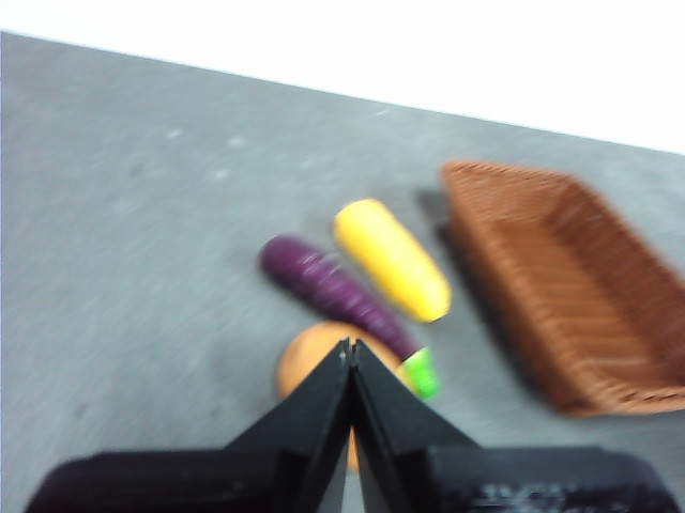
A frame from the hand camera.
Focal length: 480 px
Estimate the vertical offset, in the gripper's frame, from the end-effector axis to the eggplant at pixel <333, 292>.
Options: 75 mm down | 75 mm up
75 mm down
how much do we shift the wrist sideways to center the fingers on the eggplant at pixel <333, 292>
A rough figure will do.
13 mm left.
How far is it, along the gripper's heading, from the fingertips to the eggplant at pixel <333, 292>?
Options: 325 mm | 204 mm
204 mm
